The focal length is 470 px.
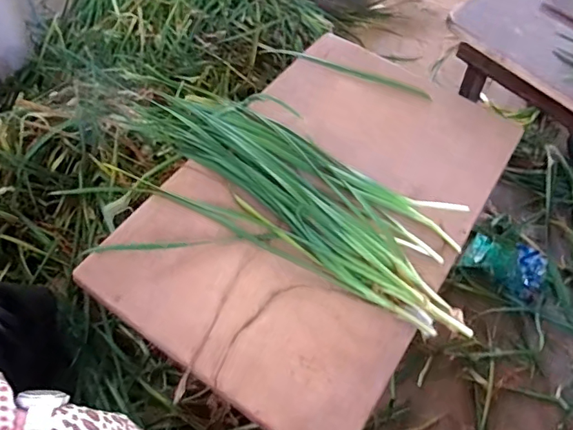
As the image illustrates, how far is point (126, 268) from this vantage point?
0.538 metres

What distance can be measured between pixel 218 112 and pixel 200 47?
0.401 m

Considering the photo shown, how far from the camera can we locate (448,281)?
3.022 feet

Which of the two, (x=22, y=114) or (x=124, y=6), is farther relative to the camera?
(x=124, y=6)

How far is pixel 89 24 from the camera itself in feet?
3.462

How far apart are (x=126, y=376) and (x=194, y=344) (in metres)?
0.322

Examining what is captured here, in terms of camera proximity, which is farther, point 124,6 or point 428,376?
point 124,6

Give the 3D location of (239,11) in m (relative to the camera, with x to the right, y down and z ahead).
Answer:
(-0.101, -0.433, 1.007)

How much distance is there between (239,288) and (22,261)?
1.600 feet

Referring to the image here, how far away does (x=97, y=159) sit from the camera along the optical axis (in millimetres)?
823

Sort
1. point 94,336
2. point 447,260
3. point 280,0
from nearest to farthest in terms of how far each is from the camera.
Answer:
point 447,260
point 94,336
point 280,0

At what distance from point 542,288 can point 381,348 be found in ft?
1.979

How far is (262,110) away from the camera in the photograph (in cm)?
65.1

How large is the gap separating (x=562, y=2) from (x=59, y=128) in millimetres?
864

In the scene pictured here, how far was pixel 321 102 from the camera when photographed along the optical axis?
67.2 cm

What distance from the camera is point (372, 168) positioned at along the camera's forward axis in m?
0.632

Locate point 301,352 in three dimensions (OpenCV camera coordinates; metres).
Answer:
(0.016, 0.144, 0.498)

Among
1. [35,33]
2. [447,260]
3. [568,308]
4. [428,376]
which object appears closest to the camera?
[447,260]

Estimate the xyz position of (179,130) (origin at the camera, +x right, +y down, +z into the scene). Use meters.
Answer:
(-0.142, -0.113, 0.631)

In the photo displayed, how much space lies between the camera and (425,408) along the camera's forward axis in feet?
2.677

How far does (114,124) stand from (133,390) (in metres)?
0.446

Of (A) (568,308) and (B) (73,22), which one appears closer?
(A) (568,308)

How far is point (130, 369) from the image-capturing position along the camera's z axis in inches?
29.64
